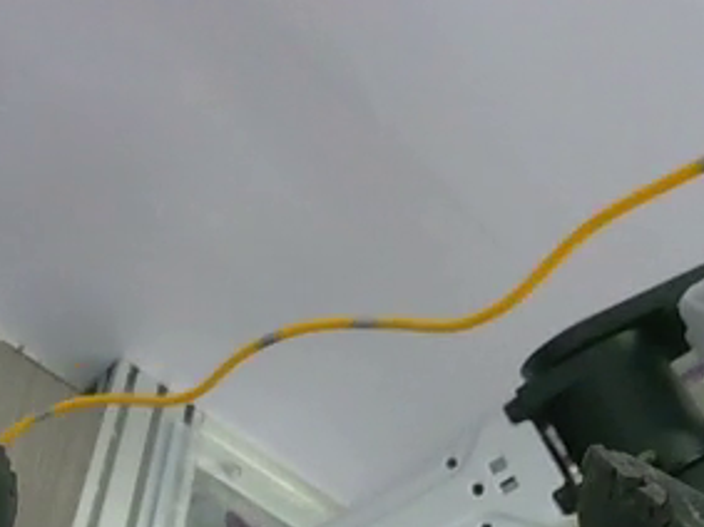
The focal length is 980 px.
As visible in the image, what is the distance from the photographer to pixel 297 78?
2.152 feet

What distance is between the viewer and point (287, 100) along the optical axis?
0.665 metres

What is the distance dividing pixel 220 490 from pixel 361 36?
0.379 meters

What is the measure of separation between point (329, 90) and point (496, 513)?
333 millimetres

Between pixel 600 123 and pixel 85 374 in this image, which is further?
pixel 85 374

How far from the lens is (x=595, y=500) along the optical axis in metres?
0.138

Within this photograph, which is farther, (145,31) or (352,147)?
(352,147)

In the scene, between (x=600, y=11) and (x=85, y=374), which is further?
(x=85, y=374)

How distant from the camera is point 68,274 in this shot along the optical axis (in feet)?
2.451

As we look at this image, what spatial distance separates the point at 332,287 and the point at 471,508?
0.347m

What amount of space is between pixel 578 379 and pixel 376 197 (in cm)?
31.3

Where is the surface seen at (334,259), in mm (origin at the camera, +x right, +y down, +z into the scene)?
(-14, -2, 745)

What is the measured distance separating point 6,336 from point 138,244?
0.472 feet

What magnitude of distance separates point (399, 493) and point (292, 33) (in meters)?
0.320

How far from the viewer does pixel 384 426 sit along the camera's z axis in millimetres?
843

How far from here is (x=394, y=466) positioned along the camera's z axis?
0.872m

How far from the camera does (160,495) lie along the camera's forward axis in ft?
2.400

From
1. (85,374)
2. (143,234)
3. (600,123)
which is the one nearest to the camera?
(600,123)

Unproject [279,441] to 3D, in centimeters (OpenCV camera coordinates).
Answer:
(-6.4, 15.7, 85.3)

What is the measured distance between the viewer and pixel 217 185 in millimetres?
703

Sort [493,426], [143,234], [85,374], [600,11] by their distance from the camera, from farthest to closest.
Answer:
[85,374], [143,234], [600,11], [493,426]

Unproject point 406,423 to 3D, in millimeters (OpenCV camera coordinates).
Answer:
(47, 140, 844)

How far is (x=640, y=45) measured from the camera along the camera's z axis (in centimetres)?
64.6
